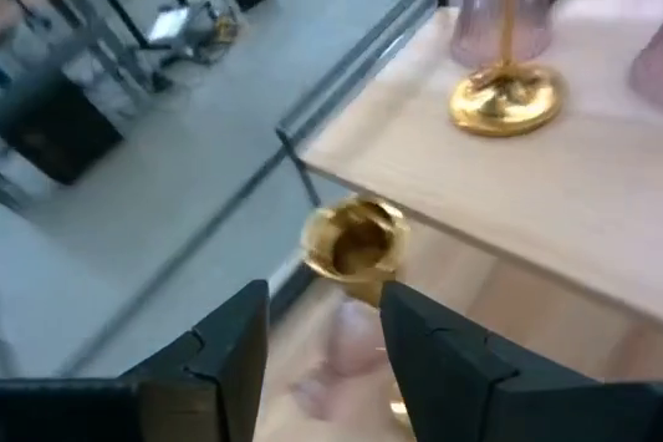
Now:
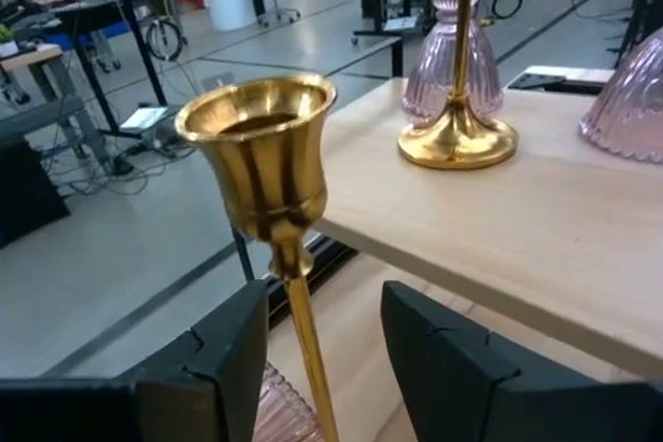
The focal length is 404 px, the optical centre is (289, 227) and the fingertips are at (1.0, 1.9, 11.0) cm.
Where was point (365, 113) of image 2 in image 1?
[415, 69]
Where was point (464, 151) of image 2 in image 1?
[509, 121]
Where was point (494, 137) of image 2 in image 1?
[541, 99]
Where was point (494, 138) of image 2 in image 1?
[540, 101]
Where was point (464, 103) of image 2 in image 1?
[512, 75]
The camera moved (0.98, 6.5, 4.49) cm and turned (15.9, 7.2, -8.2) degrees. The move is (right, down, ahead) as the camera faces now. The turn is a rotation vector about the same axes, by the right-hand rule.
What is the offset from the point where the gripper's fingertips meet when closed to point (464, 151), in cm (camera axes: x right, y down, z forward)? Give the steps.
Same point in image 1: (509, 121)
Lens distortion: small
With the camera's turn undone = (509, 121) rotated by (-15.9, -7.2, 8.2) degrees = (447, 264)
Parallax in y = 264 − 151 = 113 px
Pixels from centre = 264 − 227 = 37 px
Depth = (focal length × move down − pixels from centre × move ahead) ÷ parallax = (404 × 6.5 − 37 × 4.49) ÷ 113 = (2626 − 166.13) ÷ 113 = 2459.87 ÷ 113 = 21.8 cm
Right of the camera = (x − centre x) × depth ÷ focal length = (464 − 289) × 21.8 ÷ 404 = 9.4 cm
Down from the camera = (y − centre y) × depth ÷ focal length = (151 − 227) × 21.8 ÷ 404 = -4.1 cm
From the fingertips = (right, down, depth) − fingertips = (9.4, -4.1, 21.8) − (1.0, 1.9, 11.0) = (8.4, -6.0, 10.8) cm
Is that point where the fingertips would close? no
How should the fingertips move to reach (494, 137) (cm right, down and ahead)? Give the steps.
Same point in image 1: (541, 99)
Lens distortion: small
With the camera's turn undone = (541, 99) rotated by (-15.9, -7.2, 8.2) degrees = (474, 249)
Parallax in y = 249 − 137 = 112 px
Pixels from centre = 249 − 227 = 22 px
Depth = (focal length × move down − pixels from centre × move ahead) ÷ parallax = (404 × 6.5 − 22 × 4.49) ÷ 112 = (2626 − 98.78) ÷ 112 = 2527.22 ÷ 112 = 22.6 cm
Right of the camera = (x − centre x) × depth ÷ focal length = (494 − 289) × 22.6 ÷ 404 = 11.5 cm
Down from the camera = (y − centre y) × depth ÷ focal length = (137 − 227) × 22.6 ÷ 404 = -5.0 cm
From the fingertips = (right, down, depth) − fingertips = (11.5, -5.0, 22.6) − (1.0, 1.9, 11.0) = (10.5, -6.9, 11.6) cm
Is that point where the fingertips would close? no
